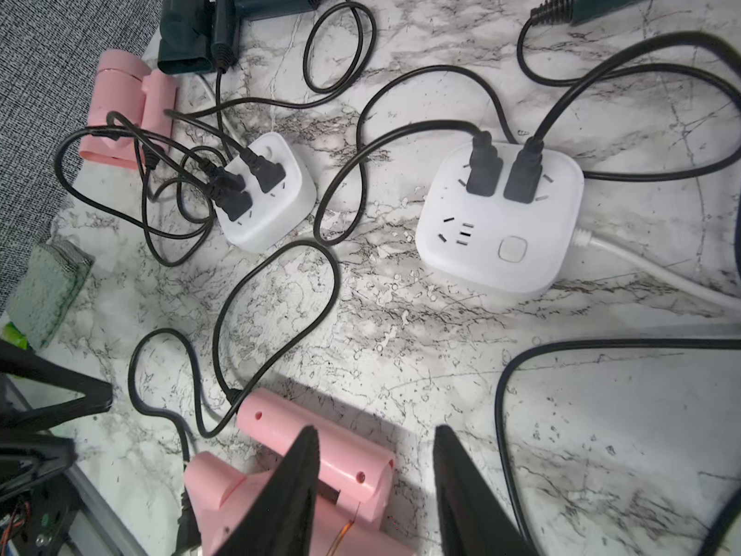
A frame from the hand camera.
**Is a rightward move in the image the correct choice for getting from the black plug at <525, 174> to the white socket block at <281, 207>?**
no

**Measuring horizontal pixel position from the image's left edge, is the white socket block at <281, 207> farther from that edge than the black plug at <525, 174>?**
no

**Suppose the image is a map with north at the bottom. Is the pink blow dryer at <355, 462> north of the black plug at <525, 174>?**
yes

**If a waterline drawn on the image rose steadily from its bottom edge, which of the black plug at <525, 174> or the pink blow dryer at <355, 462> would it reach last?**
the black plug

